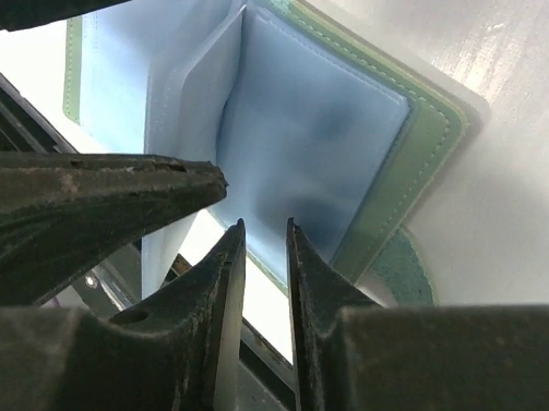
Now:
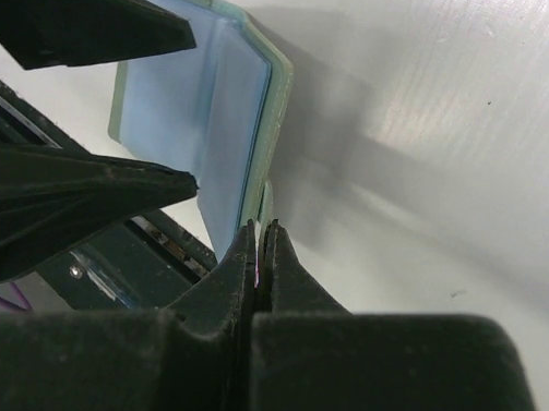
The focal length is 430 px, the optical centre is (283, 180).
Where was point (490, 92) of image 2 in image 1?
out of view
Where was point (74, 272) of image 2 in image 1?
[90, 281]
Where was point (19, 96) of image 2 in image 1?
[22, 95]
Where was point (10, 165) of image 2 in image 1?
moved
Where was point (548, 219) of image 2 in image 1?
out of view
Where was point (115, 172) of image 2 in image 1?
moved
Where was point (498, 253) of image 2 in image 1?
out of view
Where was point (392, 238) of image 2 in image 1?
hidden
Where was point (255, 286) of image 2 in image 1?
on the gripper
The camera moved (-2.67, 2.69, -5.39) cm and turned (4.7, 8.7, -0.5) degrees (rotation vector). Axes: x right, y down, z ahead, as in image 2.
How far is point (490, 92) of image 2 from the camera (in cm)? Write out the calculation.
In image 1: out of view, so can't triangulate
Estimated depth ≈ 15.2 cm
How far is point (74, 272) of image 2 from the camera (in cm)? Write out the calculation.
In image 1: (90, 281)
Lens distortion: small
With the camera's turn undone = (90, 281) rotated by (-4.7, -8.7, 0.5) degrees = (-2, 328)
Disparity in x = -2 − 74 = -76 px
Pixels from centre = -2 − 283 = -285 px
Depth = (focal length × move right − pixels from centre × move ahead) ÷ disparity = (430 × (-2.67) − (-285) × (-5.39)) ÷ (-76) = (-1148.1 − 1536.15) ÷ (-76) = -2684.25 ÷ (-76) = 35.3 cm
